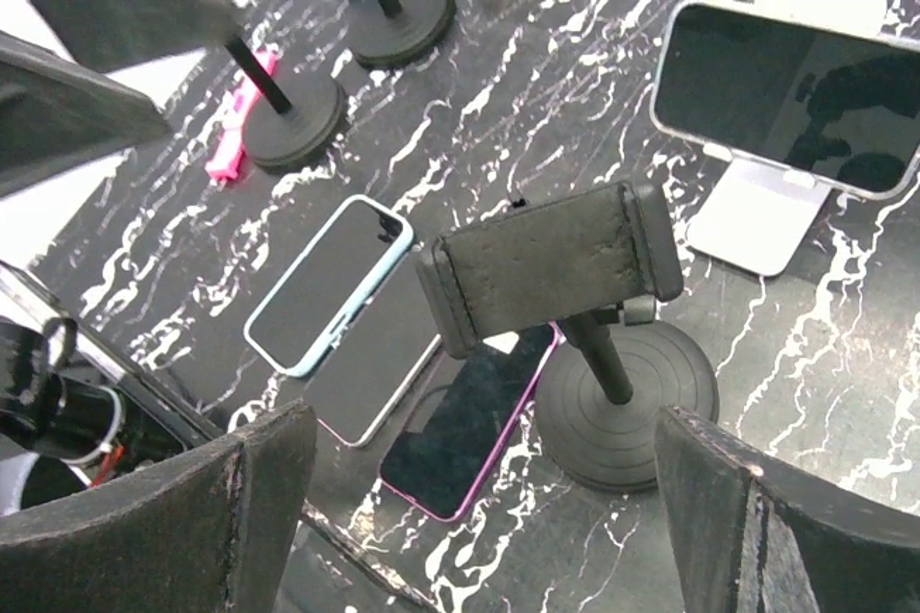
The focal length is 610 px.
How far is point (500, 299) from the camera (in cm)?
19.2
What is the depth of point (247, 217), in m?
0.561
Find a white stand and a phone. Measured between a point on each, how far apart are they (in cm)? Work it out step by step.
White stand: pixel (747, 228), depth ≈ 39.5 cm
Phone: pixel (361, 243), depth ≈ 49.0 cm
Offset across the image ≈ 27.4 cm
Depth offset = 49.0 − 39.5 = 9.5 cm
Total distance = √(offset across the image² + depth offset²) = √(27.4² + 9.5²) = 29.0 cm
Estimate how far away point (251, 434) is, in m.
0.116
